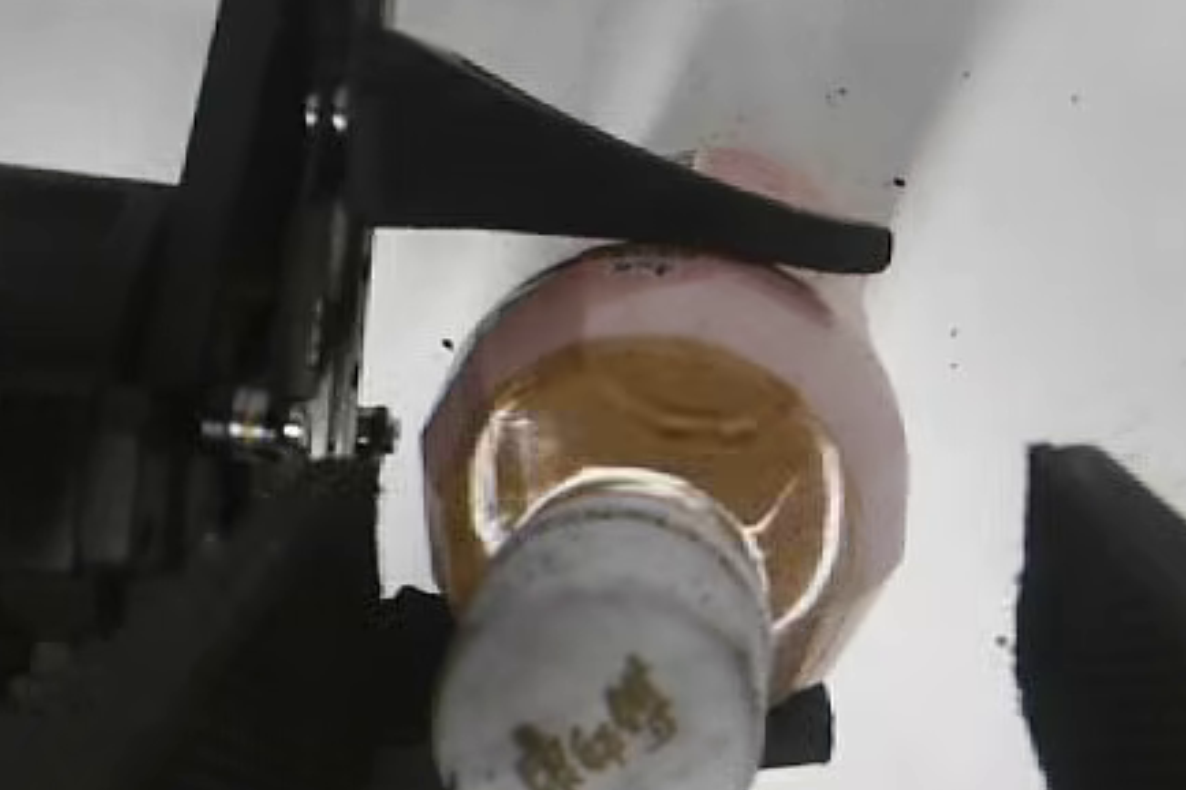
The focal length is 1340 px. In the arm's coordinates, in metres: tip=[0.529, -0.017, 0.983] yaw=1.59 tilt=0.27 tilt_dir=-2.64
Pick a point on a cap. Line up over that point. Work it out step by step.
Cap: at (608, 690)
Spot straight below the gripper: (713, 531)
Offset right in the image ≈ -0.008 m
Offset up in the image ≈ -0.011 m
Image right, in the arm's axes = (cos(yaw), sin(yaw)) = (cos(1.59), sin(1.59)) = (-0.019, 1.000)
Image up, in the arm's axes = (-sin(yaw), cos(yaw)) = (-1.000, -0.019)
Move = offset right × image right + offset up × image up = -0.008 × (-0.019, 1.000) + (-0.011) × (-1.000, -0.019) = (0.011, -0.008) m
Goal = tip + move = (0.529, -0.017) + (0.011, -0.008) = (0.540, -0.025) m
Length of the move = √(0.011² + (-0.008)²) = 0.014 m
Lined up to begin with (within 0.02 m)? 0.014 < 0.02, so yes
